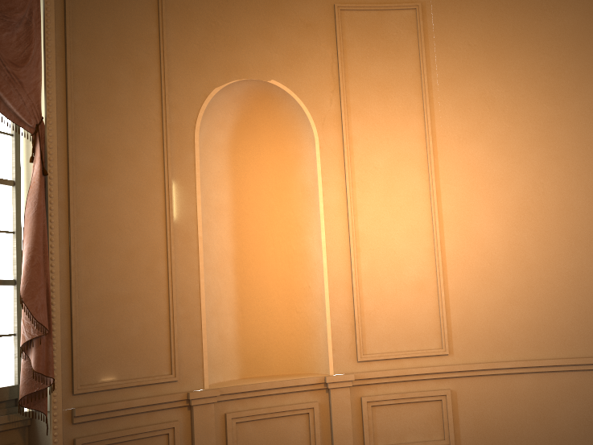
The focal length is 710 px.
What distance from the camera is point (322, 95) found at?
5593mm

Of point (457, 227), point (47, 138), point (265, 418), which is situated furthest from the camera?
point (457, 227)

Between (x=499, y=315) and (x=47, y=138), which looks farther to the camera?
(x=499, y=315)

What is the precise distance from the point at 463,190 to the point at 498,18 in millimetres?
1426

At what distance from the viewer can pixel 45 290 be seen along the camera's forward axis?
441 cm

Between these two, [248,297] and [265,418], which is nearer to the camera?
[265,418]

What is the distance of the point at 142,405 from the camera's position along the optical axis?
4.74 metres

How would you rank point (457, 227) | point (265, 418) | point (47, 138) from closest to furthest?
point (47, 138) < point (265, 418) < point (457, 227)

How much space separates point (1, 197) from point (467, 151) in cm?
331

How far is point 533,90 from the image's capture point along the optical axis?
546 centimetres

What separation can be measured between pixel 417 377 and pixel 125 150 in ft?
8.80

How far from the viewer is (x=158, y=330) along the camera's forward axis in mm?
4917

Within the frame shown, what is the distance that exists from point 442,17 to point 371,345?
269cm

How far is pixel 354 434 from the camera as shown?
5.30m

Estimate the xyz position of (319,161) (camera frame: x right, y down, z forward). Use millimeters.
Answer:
(182, -472, 5520)

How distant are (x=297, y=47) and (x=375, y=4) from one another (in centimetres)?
74

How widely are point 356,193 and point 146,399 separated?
2.13 m

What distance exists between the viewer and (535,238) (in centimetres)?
535

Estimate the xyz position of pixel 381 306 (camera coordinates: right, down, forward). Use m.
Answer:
(0.65, 0.64, 5.44)

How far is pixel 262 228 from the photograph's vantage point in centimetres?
579

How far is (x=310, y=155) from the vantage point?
221 inches

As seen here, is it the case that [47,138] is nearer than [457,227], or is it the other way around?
[47,138]

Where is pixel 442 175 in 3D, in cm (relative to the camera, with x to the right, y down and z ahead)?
(115, -37, 555)
